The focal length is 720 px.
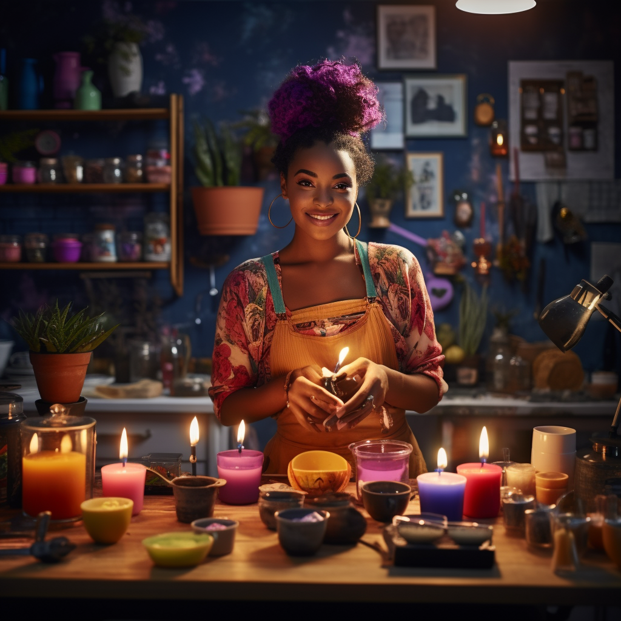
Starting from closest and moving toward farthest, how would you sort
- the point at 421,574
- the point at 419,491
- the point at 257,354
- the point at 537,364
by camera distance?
1. the point at 421,574
2. the point at 419,491
3. the point at 257,354
4. the point at 537,364

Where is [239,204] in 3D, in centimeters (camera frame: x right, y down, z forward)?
(-39, -58, 393)

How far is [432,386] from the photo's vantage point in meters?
2.05

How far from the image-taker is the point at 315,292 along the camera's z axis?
2166 mm

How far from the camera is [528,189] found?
4.13m

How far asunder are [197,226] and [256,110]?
75cm

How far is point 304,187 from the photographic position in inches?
78.7

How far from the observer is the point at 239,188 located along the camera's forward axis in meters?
3.89

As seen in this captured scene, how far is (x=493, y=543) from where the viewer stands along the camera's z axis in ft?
4.27

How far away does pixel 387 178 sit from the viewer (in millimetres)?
4020

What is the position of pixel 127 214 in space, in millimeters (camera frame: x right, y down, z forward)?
(-1075, -560, 4203)

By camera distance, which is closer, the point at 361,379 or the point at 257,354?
the point at 361,379

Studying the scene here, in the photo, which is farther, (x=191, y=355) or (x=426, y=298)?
(x=191, y=355)

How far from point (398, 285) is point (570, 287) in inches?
92.8

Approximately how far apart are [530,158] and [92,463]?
3372 mm

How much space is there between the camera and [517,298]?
13.6 ft

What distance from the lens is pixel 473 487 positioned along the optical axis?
1.44 metres

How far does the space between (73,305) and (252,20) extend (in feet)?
6.42

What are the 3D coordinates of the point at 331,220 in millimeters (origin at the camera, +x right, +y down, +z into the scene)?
(58, -250, 1995)

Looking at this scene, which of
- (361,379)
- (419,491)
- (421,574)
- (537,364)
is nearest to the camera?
(421,574)

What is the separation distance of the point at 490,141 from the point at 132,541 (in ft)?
11.1

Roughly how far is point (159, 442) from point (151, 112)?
177 cm

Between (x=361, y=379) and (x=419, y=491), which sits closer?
(x=419, y=491)
